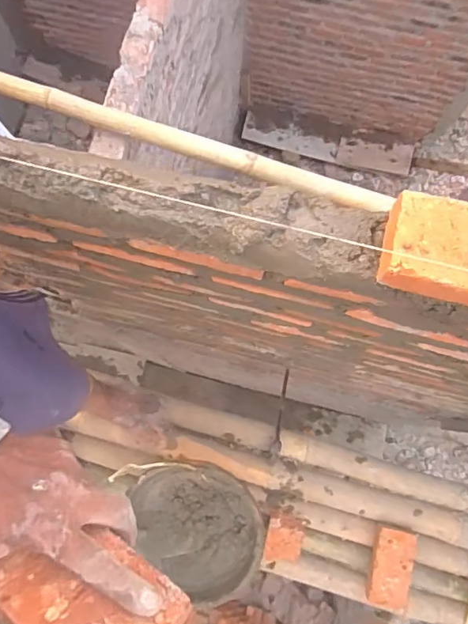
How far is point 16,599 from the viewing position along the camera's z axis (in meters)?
0.333

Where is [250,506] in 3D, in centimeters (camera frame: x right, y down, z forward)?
(3.5, 39.2, 104.2)

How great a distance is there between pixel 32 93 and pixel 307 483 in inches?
52.83

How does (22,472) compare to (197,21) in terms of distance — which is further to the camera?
(197,21)

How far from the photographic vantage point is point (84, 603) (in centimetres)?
33.1

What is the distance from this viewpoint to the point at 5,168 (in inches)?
20.67

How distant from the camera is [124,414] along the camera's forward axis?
124.9 cm

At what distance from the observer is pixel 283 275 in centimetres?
53.0

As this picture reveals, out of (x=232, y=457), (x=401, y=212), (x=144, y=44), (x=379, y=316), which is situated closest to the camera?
(x=401, y=212)

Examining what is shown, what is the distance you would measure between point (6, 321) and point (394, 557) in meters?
0.953

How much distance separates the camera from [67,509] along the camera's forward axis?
1.093 feet

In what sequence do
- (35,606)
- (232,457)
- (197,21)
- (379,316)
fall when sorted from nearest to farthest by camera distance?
1. (35,606)
2. (379,316)
3. (232,457)
4. (197,21)

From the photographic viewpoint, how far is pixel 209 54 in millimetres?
2455

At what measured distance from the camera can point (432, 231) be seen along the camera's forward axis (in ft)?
1.508

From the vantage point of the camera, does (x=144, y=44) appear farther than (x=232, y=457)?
Yes

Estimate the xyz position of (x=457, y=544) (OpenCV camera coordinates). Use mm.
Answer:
(518, 539, 1204)

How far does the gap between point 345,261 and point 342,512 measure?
0.892m

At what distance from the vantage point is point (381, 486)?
1.209 meters

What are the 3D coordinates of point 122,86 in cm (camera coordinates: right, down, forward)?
(-35.4, -71.4, 165.5)

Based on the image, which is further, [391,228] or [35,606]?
[391,228]

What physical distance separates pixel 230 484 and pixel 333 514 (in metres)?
0.312

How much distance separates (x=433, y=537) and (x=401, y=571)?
137 millimetres

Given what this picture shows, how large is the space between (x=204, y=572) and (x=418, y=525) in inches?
20.67
